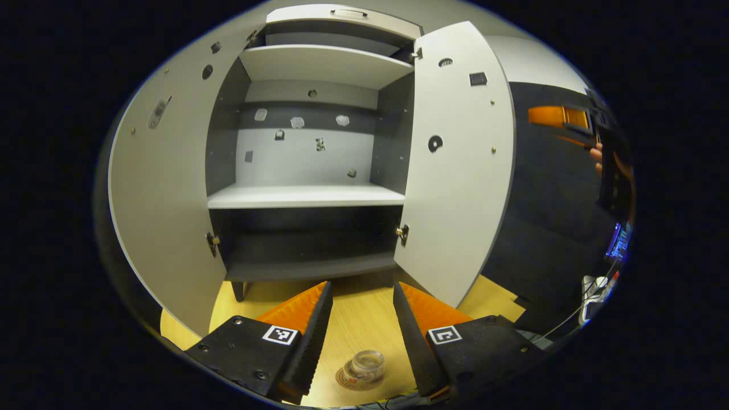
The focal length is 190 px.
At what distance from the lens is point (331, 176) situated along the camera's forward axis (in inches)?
24.66

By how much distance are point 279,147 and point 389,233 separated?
0.47 m

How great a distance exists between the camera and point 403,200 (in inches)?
17.08

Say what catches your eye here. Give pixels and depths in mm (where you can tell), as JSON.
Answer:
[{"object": "coaster", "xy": [355, 386]}, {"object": "shelves", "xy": [304, 195], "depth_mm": 407}, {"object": "wooden tabletop", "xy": [359, 318], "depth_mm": 365}]

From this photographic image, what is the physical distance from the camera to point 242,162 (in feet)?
1.62

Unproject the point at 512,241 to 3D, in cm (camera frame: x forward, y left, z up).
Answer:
(85.5, -95.3, -24.8)

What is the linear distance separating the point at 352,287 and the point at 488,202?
16.95 inches

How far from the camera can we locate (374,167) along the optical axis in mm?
635

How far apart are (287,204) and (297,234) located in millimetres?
225

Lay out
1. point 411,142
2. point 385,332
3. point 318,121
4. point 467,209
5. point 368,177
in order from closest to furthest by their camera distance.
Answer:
point 467,209, point 385,332, point 411,142, point 318,121, point 368,177

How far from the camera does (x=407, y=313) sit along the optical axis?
96 mm

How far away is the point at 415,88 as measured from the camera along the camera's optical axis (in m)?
0.35

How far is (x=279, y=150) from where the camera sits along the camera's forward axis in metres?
0.53

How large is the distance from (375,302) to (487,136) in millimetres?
493

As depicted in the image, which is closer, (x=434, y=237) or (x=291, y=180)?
(x=434, y=237)

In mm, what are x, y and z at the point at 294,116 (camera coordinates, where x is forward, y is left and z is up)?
(504, 229, 344)

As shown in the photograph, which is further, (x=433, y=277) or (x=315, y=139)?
(x=315, y=139)

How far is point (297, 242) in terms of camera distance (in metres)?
0.49
